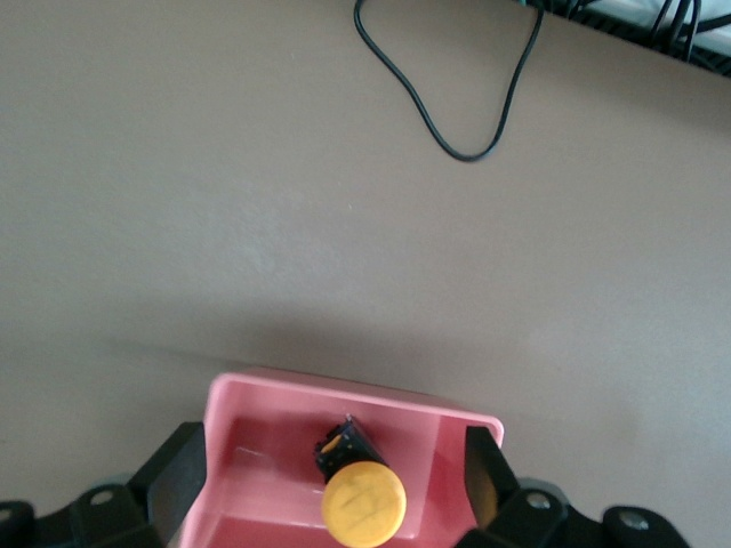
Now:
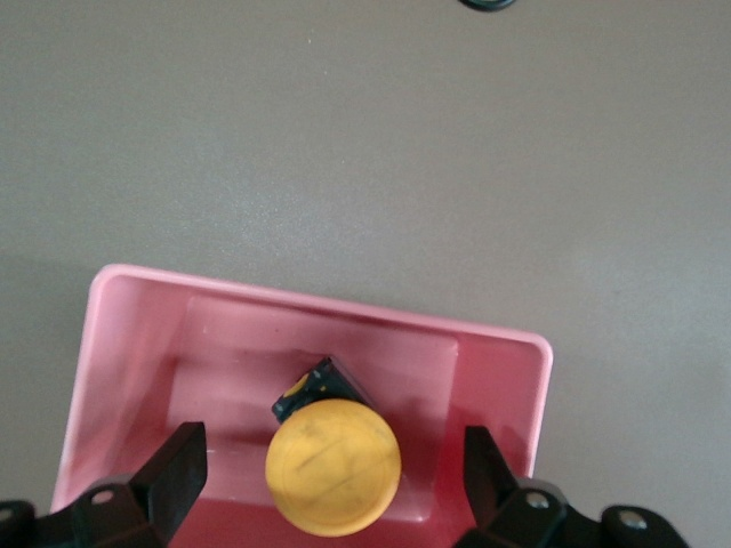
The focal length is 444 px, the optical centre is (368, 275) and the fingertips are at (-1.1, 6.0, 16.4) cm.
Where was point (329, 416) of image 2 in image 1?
[362, 473]
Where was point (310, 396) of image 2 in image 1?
[341, 452]
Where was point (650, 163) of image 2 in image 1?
[585, 271]
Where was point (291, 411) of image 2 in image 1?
[332, 465]
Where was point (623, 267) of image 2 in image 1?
[563, 348]
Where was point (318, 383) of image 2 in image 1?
[347, 442]
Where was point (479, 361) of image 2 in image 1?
[455, 427]
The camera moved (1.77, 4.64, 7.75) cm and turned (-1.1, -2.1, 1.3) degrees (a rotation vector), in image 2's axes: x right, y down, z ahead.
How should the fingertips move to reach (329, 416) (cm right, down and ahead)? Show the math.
In image 1: (362, 473)
Lens distortion: small
Without the rotation = (362, 473) rotated by (1.1, 2.1, -1.3) degrees = (383, 463)
Shift in x = 383 - 329 = 54 px
Pixels from centre = 383 - 368 = 15 px
Depth = (focal length · move right - pixels from centre · move ahead) / shift = (444 · 1.77 - 15 · 7.75) / 54 = (785.88 - 116.25) / 54 = 669.63 / 54 = 12.4 cm
Right of the camera = (x - centre x) · depth / focal length = (329 - 368) · 12.4 / 444 = -1.1 cm
Down from the camera = (y - centre y) · depth / focal length = (416 - 275) · 12.4 / 444 = 3.9 cm
From the fingertips = (right, down, depth) - fingertips = (-1.1, 3.9, 12.4) - (-1.1, 6.0, 16.4) = (0.0, -2.1, -4.0) cm
Would closing now pinch that exact spot? no
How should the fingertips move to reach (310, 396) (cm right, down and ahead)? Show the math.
In image 1: (341, 452)
Lens distortion: small
Without the rotation = (341, 452) rotated by (1.1, 2.1, -1.3) degrees = (361, 442)
Shift in x = 361 - 310 = 51 px
Pixels from centre = 361 - 368 = -7 px
Depth = (focal length · move right - pixels from centre · move ahead) / shift = (444 · 1.77 - (-7) · 7.75) / 51 = (785.88 - (-54.25)) / 51 = 840.13 / 51 = 16.5 cm
Right of the camera = (x - centre x) · depth / focal length = (310 - 368) · 16.5 / 444 = -2.2 cm
Down from the camera = (y - centre y) · depth / focal length = (396 - 275) · 16.5 / 444 = 4.5 cm
From the fingertips = (right, down, depth) - fingertips = (-2.2, 4.5, 16.5) - (-1.1, 6.0, 16.4) = (-1.1, -1.5, 0.1) cm
Would closing now pinch that exact spot? maybe
